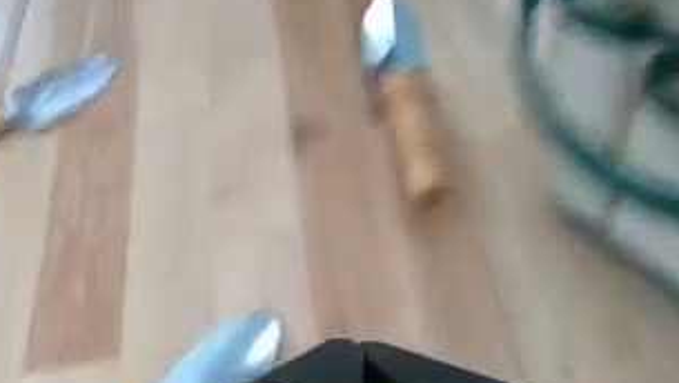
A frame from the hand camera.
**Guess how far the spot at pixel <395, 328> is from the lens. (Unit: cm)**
Roughly 30.3 centimeters.

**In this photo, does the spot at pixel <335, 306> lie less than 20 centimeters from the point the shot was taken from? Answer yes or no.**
No

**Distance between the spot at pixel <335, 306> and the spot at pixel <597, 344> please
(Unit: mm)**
Estimated: 107 millimeters.

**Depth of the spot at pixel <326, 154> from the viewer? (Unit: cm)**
Close to 37.7 centimeters.

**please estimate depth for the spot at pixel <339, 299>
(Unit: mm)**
Somewhere near 316 millimeters.

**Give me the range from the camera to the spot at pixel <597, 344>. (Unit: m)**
0.286 meters, roughly.

